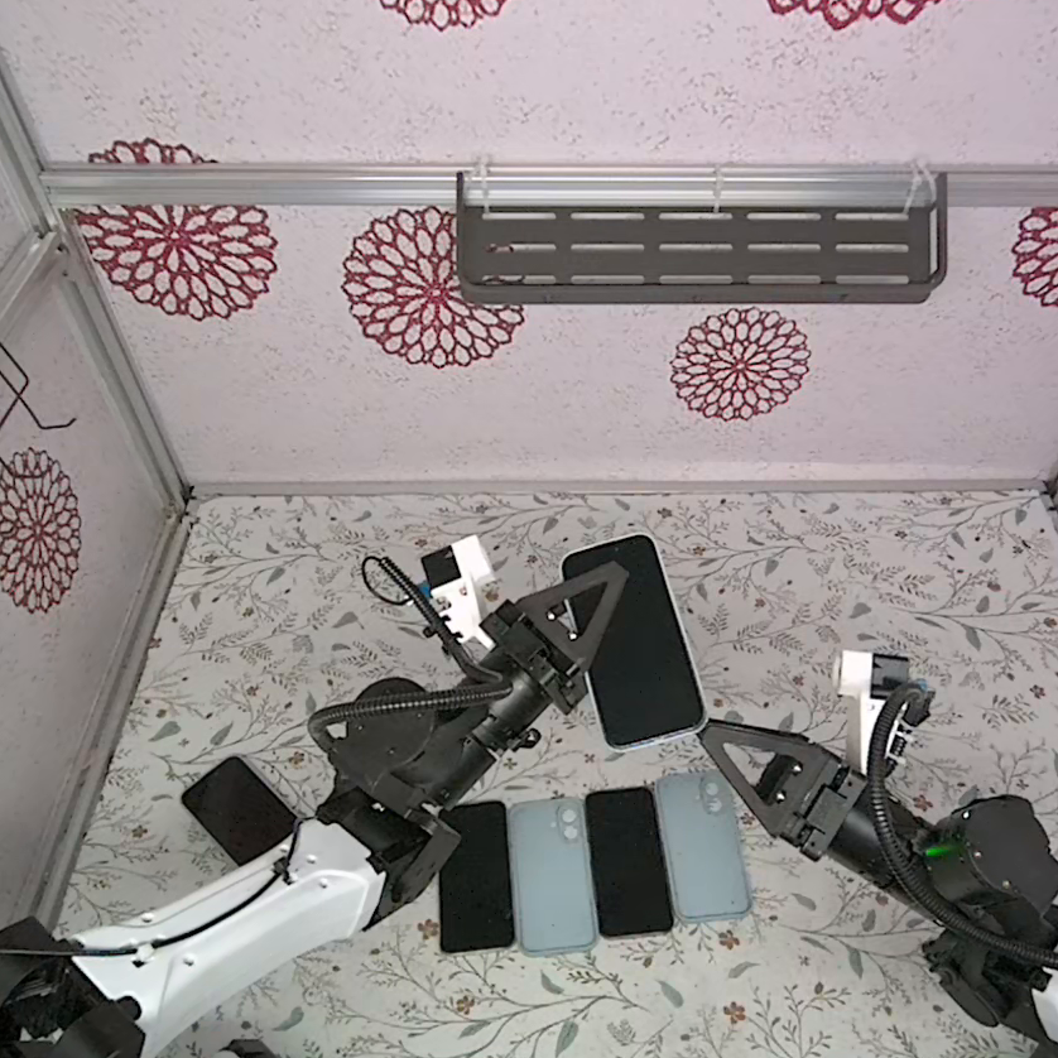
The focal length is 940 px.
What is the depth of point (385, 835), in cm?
60.9
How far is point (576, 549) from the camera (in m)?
1.176
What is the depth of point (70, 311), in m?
1.025
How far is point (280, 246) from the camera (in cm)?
100.9
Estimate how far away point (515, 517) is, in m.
1.208
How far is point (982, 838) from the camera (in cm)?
56.5
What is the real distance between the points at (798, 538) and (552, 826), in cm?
49.3
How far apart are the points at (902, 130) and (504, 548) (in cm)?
62.8
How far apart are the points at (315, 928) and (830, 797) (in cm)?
32.9
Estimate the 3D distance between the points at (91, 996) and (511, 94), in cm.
81.0
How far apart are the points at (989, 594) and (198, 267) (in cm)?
98.3
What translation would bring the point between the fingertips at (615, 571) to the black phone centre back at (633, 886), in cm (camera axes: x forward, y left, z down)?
20.9, -2.4, 29.7
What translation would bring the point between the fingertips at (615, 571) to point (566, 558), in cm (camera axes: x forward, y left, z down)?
0.0, 3.6, -0.9
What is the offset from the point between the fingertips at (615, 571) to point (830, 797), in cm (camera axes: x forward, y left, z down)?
-7.7, -13.5, 14.6
